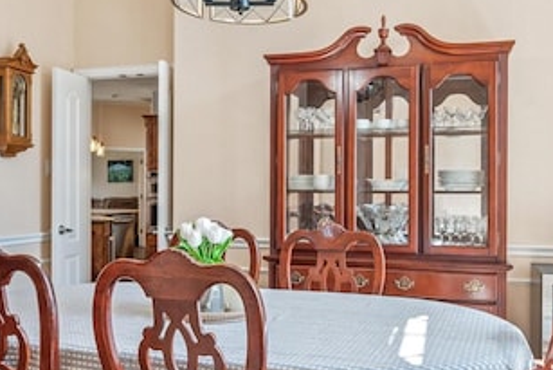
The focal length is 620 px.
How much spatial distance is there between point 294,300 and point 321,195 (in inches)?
43.6

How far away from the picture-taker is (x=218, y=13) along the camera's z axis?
3.15 metres

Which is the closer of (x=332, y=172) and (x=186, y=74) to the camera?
(x=332, y=172)

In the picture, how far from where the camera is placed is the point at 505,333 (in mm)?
1900

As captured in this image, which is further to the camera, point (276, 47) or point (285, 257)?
point (276, 47)

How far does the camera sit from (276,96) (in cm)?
345

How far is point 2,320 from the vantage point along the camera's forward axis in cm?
168

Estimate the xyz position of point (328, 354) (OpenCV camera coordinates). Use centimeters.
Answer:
(14, 45, 161)

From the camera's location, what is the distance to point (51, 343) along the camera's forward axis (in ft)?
5.28

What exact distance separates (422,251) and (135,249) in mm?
7265

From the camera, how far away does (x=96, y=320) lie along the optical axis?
1455mm

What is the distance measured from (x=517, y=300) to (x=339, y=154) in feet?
4.32

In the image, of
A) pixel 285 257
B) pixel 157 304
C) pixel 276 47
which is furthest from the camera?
pixel 276 47

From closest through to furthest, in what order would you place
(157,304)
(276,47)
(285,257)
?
(157,304)
(285,257)
(276,47)

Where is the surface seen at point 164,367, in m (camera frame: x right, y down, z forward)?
(-0.28, 0.46, 1.54)

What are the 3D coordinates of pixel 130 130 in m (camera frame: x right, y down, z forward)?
(-2.35, -0.86, 10.03)

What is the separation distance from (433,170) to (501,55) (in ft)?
2.16

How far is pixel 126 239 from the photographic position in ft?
31.0

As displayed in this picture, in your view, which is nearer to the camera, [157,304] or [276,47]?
[157,304]

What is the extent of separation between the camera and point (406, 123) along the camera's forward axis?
3.28 m

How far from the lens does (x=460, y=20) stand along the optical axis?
11.8 ft

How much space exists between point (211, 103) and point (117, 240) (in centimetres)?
585

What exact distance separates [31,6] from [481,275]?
3451 millimetres
